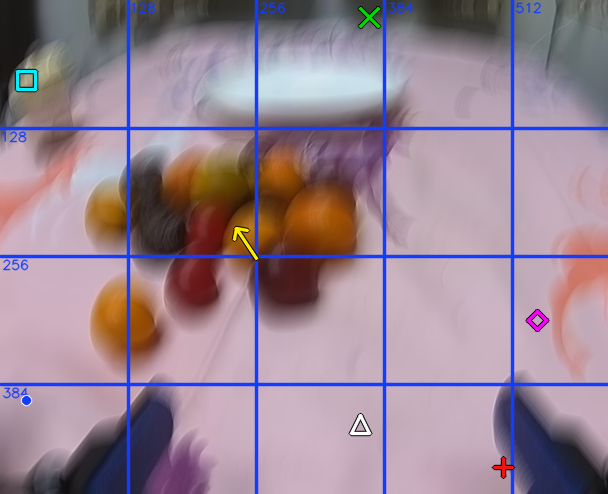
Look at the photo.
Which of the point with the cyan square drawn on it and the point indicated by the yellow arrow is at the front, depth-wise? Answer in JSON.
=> {"answer": "point indicated by the yellow arrow"}
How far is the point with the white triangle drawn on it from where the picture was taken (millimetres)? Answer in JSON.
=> {"answer_mm": 160}
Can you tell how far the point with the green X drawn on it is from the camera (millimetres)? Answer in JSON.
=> {"answer_mm": 1134}
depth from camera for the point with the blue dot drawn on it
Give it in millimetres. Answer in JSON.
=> {"answer_mm": 169}
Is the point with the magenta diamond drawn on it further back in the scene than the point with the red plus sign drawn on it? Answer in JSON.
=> {"answer": true}
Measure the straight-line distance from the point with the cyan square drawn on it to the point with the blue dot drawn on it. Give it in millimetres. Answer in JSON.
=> {"answer_mm": 403}
